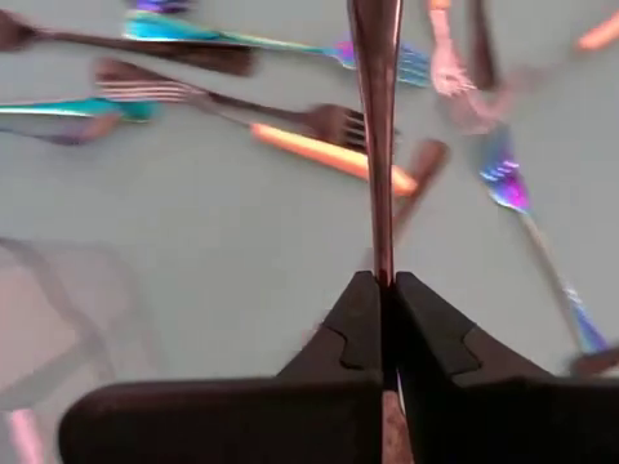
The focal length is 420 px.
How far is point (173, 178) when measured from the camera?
0.951ft

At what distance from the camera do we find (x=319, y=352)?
0.07m

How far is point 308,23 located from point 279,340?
0.728ft

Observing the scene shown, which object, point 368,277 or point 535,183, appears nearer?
point 368,277

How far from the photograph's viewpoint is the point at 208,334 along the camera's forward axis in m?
0.29

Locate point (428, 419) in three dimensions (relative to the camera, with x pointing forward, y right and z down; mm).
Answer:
(68, 20, 31)

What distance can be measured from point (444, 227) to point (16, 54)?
0.31 meters

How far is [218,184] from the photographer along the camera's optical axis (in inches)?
11.49

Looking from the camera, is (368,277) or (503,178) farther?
(503,178)

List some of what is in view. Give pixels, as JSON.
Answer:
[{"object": "slim dark fork", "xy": [374, 116]}]

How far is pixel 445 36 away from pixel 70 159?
27.2 cm

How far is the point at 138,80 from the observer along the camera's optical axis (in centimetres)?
28.2

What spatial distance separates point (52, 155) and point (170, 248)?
0.10 m

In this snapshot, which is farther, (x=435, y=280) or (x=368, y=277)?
(x=435, y=280)

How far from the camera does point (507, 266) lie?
1.001 ft

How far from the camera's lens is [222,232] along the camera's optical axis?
0.29 metres

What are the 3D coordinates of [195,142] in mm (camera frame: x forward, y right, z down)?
(290, -76, -60)

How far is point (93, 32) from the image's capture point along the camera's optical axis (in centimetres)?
28.4
